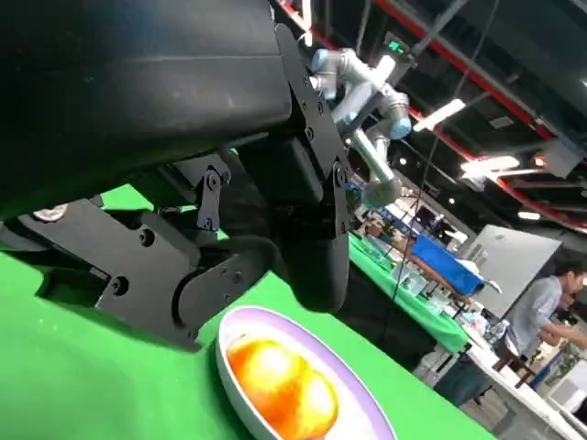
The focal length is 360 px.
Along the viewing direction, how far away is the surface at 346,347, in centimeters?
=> Approximately 55.0 cm.
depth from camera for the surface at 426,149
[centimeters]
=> The depth is 625.1 cm.
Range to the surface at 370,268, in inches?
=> I'd say 41.6 in.
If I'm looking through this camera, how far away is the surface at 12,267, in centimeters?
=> Around 23.3 cm.
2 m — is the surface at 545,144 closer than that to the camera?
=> no
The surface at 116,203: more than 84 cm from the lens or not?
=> no
